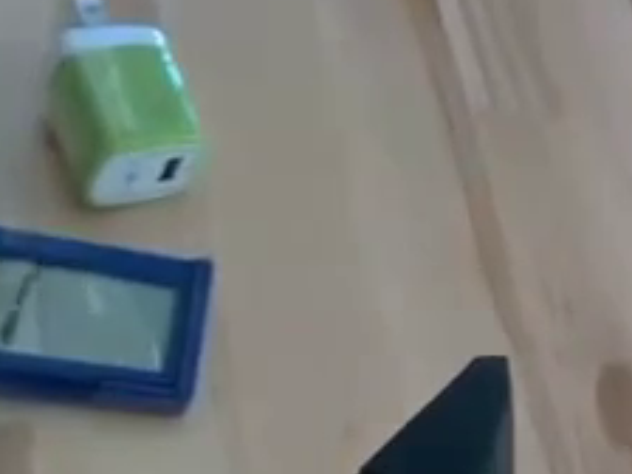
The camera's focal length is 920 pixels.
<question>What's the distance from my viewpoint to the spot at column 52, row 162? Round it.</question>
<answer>10 inches</answer>
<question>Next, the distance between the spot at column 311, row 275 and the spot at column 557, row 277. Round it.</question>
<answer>3 inches</answer>
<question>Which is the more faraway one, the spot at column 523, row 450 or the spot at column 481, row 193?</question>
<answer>the spot at column 481, row 193</answer>
